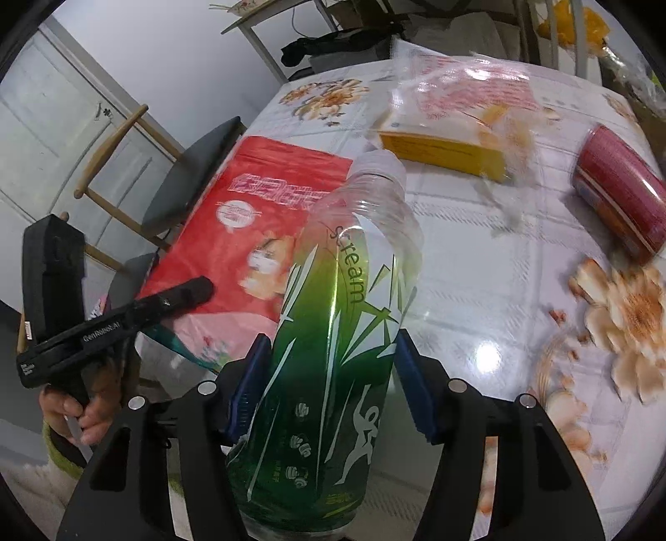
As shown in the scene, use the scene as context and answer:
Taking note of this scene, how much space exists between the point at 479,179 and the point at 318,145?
0.630 ft

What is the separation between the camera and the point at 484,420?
0.056 metres

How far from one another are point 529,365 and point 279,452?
13.8 centimetres

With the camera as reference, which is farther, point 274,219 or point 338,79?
point 338,79

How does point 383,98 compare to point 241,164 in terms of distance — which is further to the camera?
point 383,98

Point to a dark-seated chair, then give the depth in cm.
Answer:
[182,178], 64.0 cm

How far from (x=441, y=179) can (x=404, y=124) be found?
0.195 feet

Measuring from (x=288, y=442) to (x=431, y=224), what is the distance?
0.164m

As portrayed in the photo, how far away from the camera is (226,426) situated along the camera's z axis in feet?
0.209

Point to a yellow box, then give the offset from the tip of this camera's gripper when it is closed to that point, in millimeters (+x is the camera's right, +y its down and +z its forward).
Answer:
(445, 150), offset (93, -138, 46)

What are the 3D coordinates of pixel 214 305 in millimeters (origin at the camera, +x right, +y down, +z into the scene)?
(-86, 22, 177)

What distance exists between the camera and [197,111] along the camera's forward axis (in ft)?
3.651

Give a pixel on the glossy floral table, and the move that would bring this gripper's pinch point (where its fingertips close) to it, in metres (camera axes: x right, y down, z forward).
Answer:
(478, 291), offset (0.092, -0.026, 0.012)

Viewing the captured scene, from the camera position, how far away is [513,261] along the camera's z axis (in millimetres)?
137

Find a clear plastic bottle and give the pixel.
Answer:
[333,316]

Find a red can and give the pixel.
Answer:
(615,192)

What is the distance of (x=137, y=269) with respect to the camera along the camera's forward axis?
50.8 centimetres

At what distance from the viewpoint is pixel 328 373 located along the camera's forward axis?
9.2 cm

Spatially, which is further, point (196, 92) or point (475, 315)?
point (196, 92)

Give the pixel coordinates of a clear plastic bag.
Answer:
[470, 91]

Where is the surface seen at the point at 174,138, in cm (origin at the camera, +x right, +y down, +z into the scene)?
(-87.3, -77.3, 109.8)

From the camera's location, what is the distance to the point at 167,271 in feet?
0.601

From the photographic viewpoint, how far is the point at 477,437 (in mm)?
51
